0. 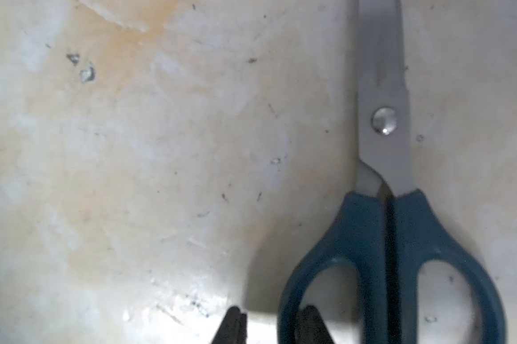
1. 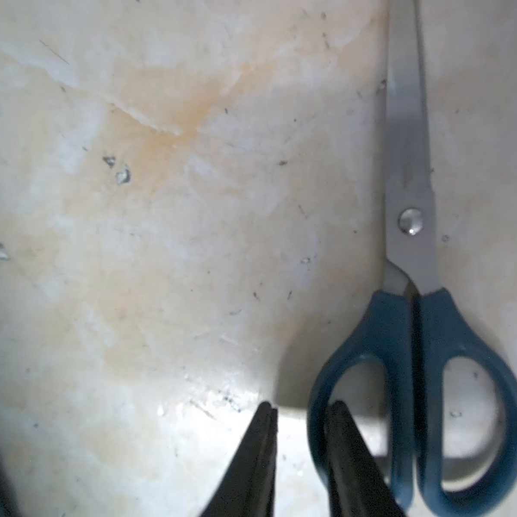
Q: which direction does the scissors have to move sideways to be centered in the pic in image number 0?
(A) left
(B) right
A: (A) left
